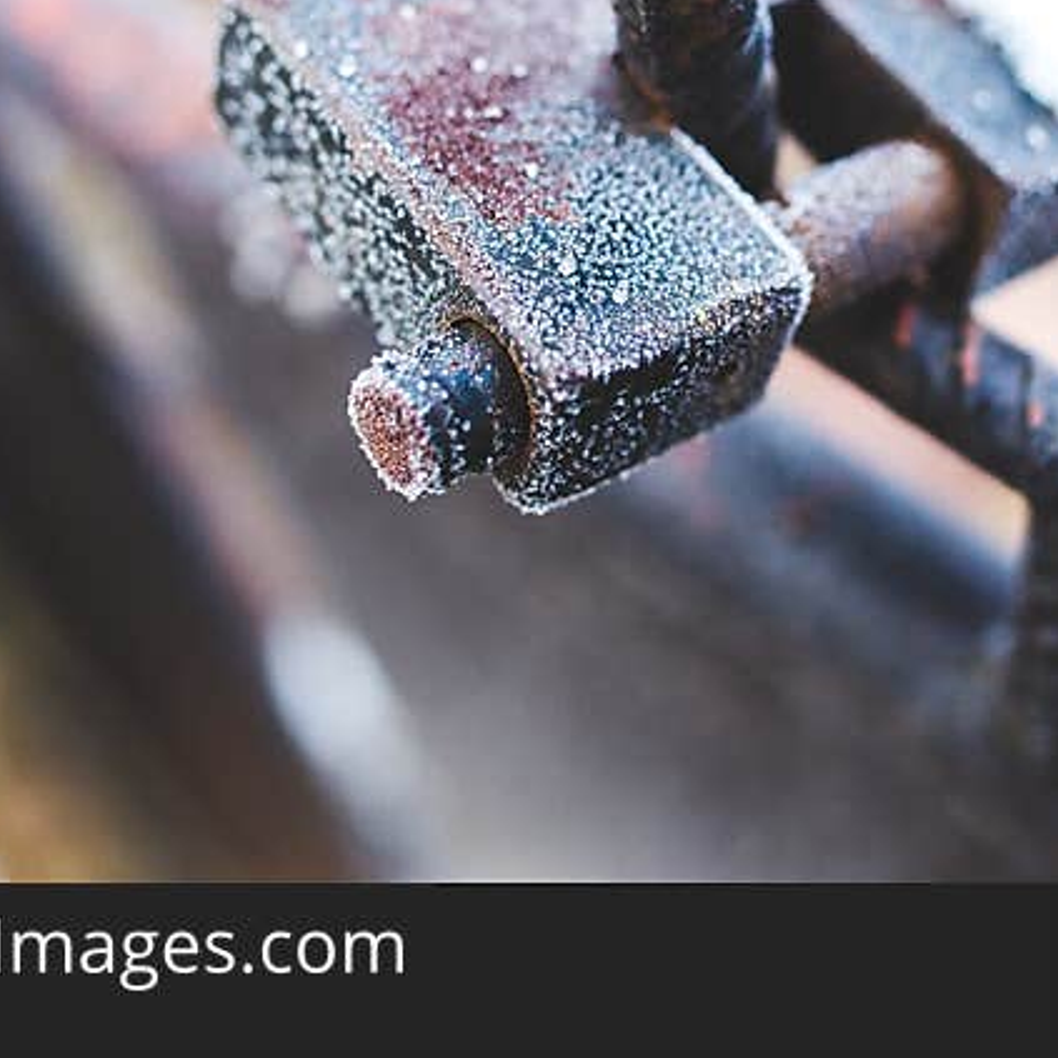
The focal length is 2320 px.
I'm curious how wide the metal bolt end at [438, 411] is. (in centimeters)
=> It measures about 1.1 cm.
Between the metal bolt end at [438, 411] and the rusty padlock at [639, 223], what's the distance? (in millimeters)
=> Looks like 21 mm.
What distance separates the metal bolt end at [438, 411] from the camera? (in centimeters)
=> About 15.2 cm from the camera.
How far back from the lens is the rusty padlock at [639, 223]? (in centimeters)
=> I'd say 16.4 cm.
